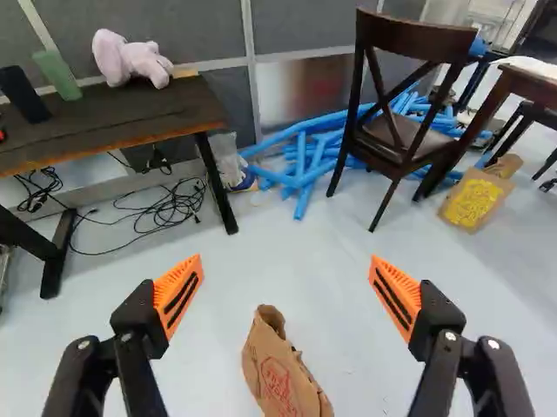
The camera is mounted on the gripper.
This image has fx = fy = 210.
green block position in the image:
x=57, y=76
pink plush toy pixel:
x=130, y=60
